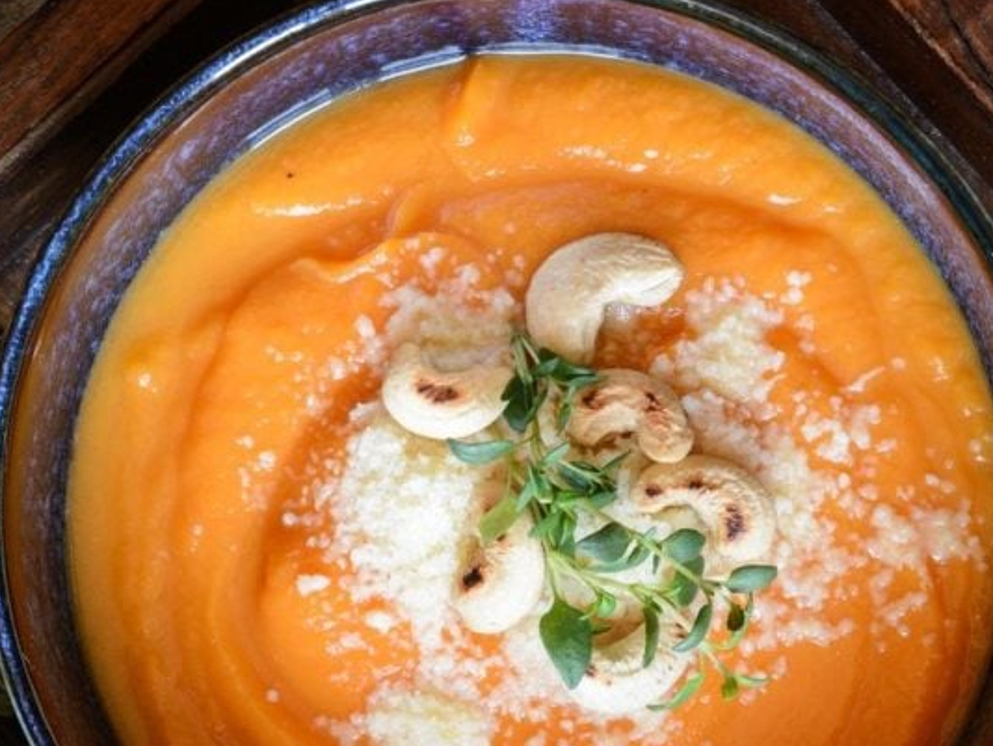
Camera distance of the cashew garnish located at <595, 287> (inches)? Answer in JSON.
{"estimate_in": 14.3}
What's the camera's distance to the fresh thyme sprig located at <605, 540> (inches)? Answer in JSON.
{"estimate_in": 13.9}
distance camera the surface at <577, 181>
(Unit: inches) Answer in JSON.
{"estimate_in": 14.9}
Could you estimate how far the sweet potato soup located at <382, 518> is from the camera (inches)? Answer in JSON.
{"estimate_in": 14.7}
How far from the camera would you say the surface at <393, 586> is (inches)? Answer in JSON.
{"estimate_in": 14.8}
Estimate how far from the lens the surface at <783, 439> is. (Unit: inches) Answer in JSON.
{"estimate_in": 14.8}
